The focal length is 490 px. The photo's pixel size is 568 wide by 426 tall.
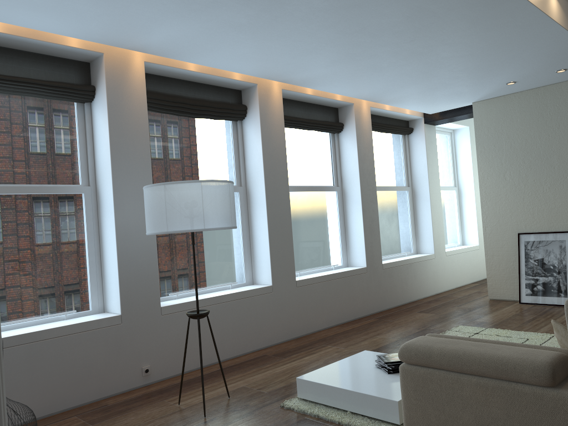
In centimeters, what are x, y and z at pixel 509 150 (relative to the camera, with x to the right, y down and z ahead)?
(327, -90, 713)

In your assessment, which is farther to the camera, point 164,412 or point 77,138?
point 77,138

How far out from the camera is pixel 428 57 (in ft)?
16.9

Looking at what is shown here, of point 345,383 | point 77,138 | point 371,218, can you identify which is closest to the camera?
point 345,383

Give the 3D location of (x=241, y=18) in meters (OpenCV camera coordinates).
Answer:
(-0.34, -1.52, 3.85)

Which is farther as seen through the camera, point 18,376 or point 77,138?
point 77,138

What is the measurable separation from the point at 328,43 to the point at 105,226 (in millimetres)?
2641

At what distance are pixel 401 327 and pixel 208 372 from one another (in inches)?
99.2

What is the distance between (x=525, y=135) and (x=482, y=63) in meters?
1.96

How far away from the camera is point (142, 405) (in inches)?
155

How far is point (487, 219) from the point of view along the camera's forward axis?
24.2 ft

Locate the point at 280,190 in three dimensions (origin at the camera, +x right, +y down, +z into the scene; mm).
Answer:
(-43, -266, 5826)

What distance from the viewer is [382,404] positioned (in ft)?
10.6

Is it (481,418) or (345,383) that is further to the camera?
(345,383)

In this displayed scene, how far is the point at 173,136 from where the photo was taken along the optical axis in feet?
17.3

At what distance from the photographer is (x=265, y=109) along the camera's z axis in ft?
18.8

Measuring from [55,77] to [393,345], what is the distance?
419 centimetres

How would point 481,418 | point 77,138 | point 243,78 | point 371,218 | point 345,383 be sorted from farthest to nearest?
point 371,218 > point 243,78 > point 77,138 > point 345,383 > point 481,418

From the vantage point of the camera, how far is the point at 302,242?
21.4 feet

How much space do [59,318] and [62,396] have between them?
2.21 feet

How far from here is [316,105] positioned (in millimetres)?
6844

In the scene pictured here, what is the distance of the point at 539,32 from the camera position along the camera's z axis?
15.3ft

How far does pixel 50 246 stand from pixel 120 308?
0.81 meters
